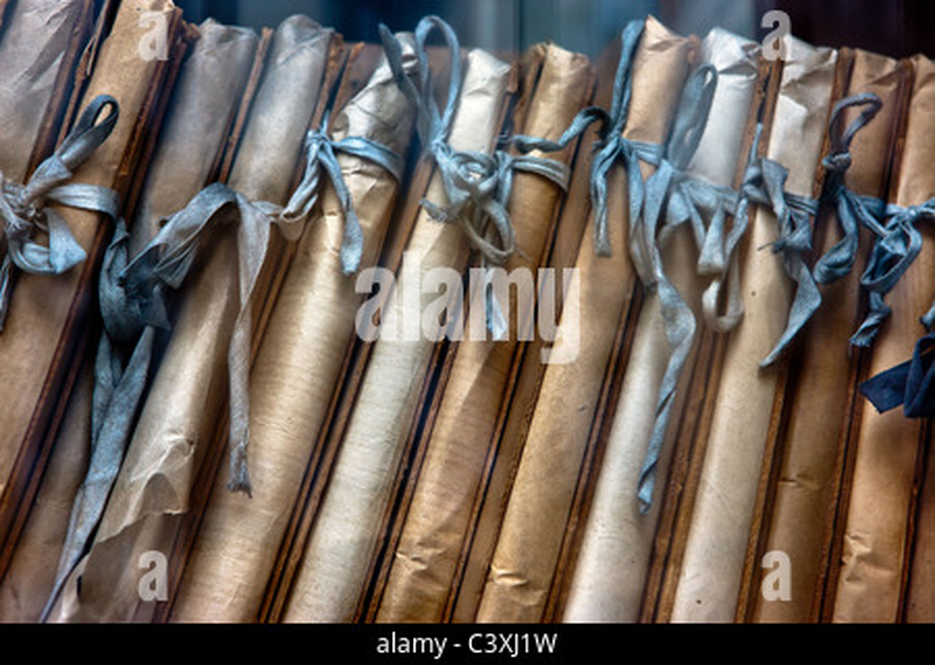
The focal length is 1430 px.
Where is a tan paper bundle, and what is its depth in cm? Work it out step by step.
Position in the image: (196, 350)
Edges: (100, 620), (312, 25)
Apparent size = √((312 - 100)² + (620 - 25)²) = 632 px
Actual size ≈ 27.8 cm
Depth = focal length × actual size / apparent size = 1430 × 27.8 / 632 = 62.9 cm
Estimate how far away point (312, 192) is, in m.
0.644
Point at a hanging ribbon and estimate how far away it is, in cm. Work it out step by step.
Position in the image: (655, 233)
Edges: (643, 512), (701, 67)
Apparent size = √((701 - 643)² + (512 - 67)²) = 449 px
Actual size ≈ 20.4 cm
Depth = focal length × actual size / apparent size = 1430 × 20.4 / 449 = 65.0 cm
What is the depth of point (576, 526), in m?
0.630
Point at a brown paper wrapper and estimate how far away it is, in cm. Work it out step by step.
Position in the image: (584, 370)
Edges: (505, 620), (672, 34)
Apparent size = √((672 - 505)² + (620 - 34)²) = 609 px
Actual size ≈ 27.1 cm
Depth = focal length × actual size / apparent size = 1430 × 27.1 / 609 = 63.6 cm
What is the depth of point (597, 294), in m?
0.646
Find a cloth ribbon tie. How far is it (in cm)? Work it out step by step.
Position in the image: (175, 271)
Edges: (200, 192), (242, 491)
Apparent size = √((242 - 200)² + (491 - 192)²) = 302 px
Actual size ≈ 13.3 cm
Depth = focal length × actual size / apparent size = 1430 × 13.3 / 302 = 63.0 cm
